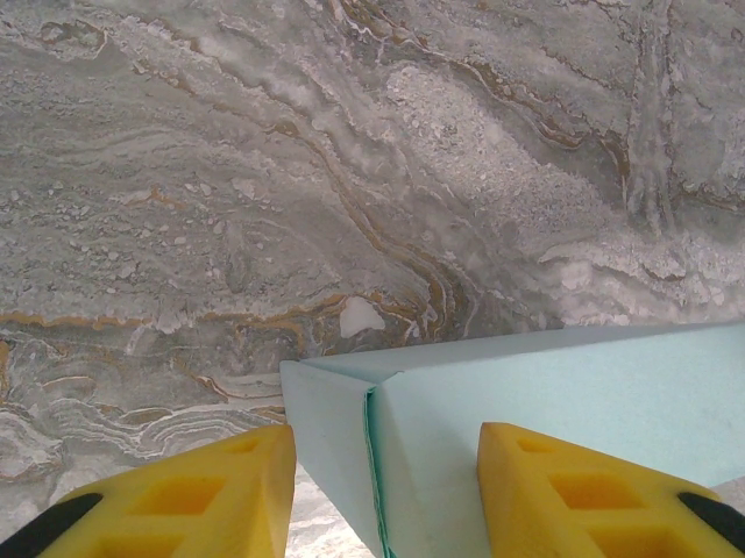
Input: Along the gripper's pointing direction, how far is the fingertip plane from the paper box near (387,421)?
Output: 7 millimeters.
